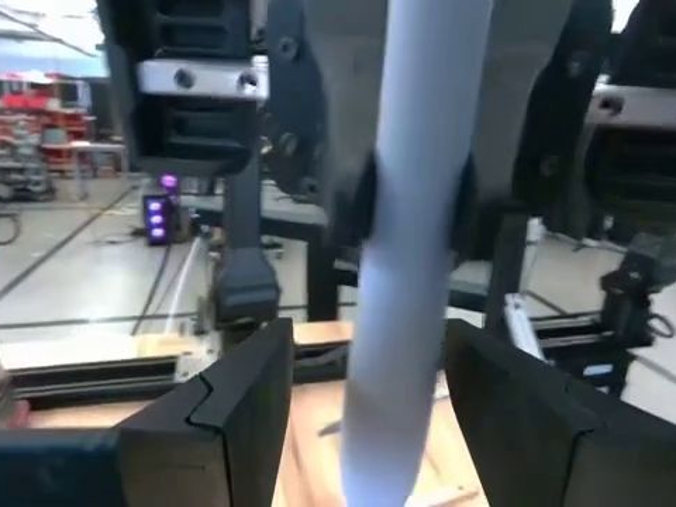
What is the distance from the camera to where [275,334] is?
9.5cm

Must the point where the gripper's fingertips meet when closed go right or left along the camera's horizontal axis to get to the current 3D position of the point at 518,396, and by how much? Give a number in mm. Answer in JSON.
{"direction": "right", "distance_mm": 21}

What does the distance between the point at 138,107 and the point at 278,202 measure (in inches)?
36.31

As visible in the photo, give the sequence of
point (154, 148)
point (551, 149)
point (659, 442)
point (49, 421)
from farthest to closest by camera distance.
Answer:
point (49, 421) → point (154, 148) → point (551, 149) → point (659, 442)

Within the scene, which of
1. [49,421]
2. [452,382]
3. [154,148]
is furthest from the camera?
[49,421]

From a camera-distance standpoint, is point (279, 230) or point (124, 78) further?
point (279, 230)

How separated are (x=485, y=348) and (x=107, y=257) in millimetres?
4178

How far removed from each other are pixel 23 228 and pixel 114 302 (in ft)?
7.377

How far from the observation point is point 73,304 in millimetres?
2852

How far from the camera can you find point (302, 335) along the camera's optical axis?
0.708m

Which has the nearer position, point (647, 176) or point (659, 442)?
point (659, 442)

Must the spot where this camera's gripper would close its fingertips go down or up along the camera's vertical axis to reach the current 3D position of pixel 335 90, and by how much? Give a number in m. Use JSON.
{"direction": "up", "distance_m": 0.052}

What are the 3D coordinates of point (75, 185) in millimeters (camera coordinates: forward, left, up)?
(4766, 2797, 727)

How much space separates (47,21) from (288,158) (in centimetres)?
547.6

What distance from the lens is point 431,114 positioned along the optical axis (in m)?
0.078

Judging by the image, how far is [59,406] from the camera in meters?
0.525

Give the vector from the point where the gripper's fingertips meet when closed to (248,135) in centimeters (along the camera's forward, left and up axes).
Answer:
(4.2, 3.7, 5.9)

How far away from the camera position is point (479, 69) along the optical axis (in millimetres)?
80

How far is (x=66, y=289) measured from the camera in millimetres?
3087

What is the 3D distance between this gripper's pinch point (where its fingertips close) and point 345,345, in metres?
0.537

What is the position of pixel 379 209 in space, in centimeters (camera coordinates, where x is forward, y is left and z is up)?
(8.4, -0.8, 0.8)

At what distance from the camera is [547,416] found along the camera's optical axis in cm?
6.5

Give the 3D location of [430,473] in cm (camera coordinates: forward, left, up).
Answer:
(44.8, -9.1, -21.8)

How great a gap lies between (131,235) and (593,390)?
15.454ft

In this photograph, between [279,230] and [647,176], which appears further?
[279,230]

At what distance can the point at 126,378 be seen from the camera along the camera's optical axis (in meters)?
0.566

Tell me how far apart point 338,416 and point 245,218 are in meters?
0.255
